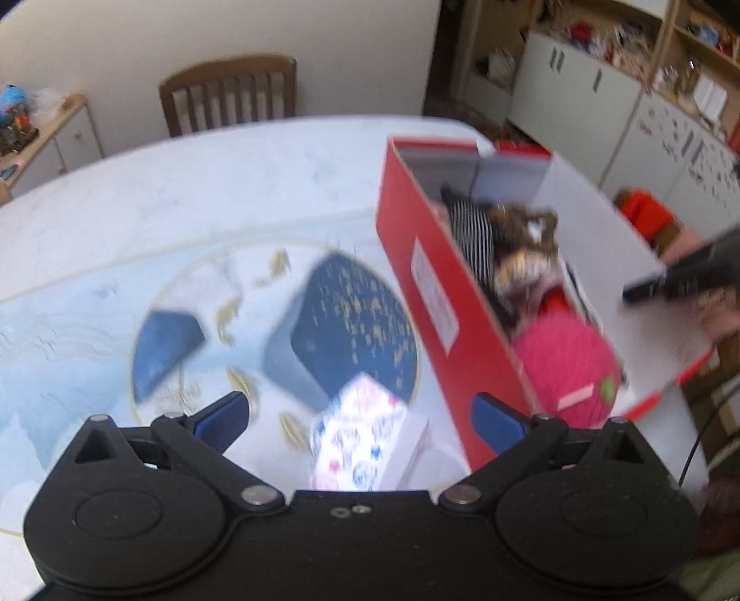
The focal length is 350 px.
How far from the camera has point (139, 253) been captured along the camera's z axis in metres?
0.32

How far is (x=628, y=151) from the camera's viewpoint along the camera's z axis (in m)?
1.31

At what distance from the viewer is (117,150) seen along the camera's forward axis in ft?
2.99

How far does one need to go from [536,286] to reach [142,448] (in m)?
0.27

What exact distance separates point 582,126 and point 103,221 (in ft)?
7.54

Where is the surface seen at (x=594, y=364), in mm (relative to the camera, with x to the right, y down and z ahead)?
(143, 30, 178)

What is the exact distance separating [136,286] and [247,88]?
3.157 ft

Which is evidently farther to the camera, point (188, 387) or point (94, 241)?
point (94, 241)

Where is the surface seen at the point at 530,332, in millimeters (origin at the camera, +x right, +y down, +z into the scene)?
(111, 11, 211)

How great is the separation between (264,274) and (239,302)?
0.04 m

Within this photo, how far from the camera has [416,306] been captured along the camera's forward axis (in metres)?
0.28

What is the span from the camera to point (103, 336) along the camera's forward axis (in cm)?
25.4

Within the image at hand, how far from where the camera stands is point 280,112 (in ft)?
3.29

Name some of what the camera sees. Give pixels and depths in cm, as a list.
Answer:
- white table (208, 176): 40.9 cm
- wooden chair (227, 93): 89.7 cm
- small white patterned packet (366, 435): 22.6 cm
- red shoe box (430, 296): 24.0 cm

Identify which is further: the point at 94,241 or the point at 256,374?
the point at 94,241

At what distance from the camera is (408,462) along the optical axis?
0.22 m

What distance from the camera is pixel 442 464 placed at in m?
0.22

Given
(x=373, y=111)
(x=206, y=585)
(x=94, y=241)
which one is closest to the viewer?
(x=206, y=585)
